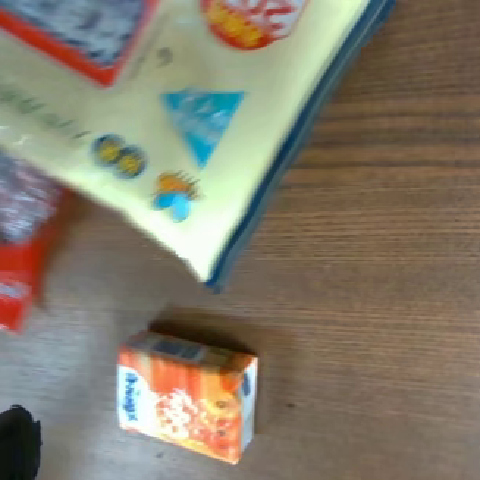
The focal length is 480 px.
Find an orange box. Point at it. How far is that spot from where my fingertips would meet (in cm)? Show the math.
Where the fingertips would meet: at (262, 437), depth ≈ 9.5 cm
Orange box: at (188, 397), depth ≈ 24.2 cm
Ahead = object depth − fingertip depth = 24.2 − 9.5 = 14.7 cm
Right of the fingertips ≈ -3.8 cm
Down from the fingertips ≈ 3.3 cm
Distance = √(ahead² + right² + down²) = √(14.7² + (-3.8)² + 3.3²) = 15.5 cm
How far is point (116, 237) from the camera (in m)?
0.272
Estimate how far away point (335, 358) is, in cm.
24.0
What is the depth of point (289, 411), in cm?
25.8
